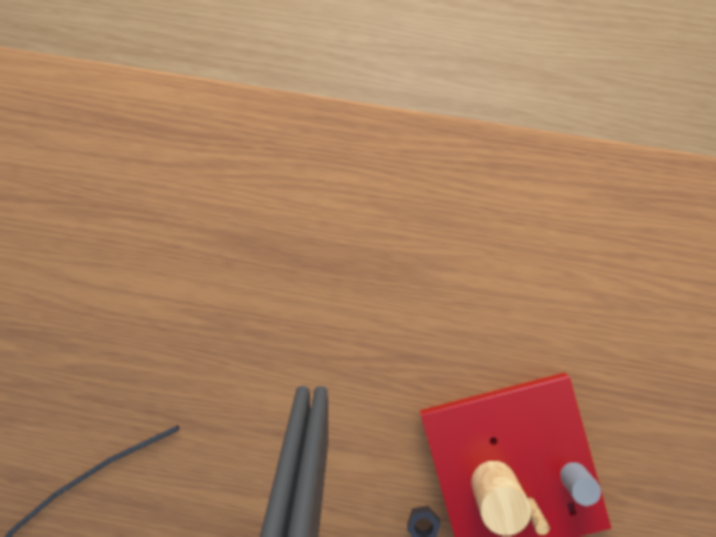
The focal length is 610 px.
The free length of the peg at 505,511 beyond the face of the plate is 0.043 m.
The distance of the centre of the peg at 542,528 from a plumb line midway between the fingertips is 0.162 m.
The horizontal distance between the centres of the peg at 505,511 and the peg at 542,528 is 0.026 m.
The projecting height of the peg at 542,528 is 0.034 m.
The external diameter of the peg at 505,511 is 0.028 m.
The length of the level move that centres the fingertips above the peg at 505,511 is 0.138 m.
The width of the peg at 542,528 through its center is 0.007 m.
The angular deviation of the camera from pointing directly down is 4°.
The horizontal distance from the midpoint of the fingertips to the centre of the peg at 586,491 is 0.169 m.
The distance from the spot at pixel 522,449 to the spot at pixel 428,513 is 0.074 m.
